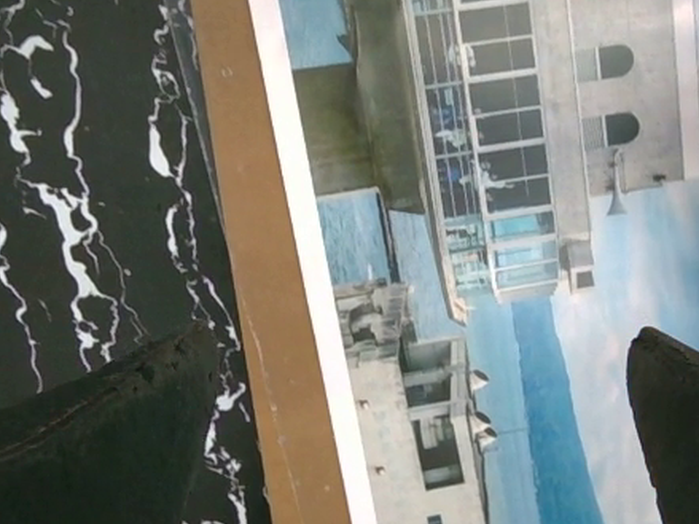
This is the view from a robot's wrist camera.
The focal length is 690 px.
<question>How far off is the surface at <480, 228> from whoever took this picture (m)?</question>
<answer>Maybe 0.363 meters.</answer>
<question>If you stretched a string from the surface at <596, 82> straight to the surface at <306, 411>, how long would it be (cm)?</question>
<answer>It's about 23.7 centimeters.</answer>
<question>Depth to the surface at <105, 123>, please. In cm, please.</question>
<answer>About 36.3 centimeters.</answer>
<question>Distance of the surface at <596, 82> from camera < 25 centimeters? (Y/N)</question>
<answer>N</answer>
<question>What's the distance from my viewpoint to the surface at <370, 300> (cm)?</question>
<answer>That's 37.5 centimeters.</answer>
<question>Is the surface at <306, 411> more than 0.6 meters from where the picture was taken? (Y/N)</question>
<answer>N</answer>
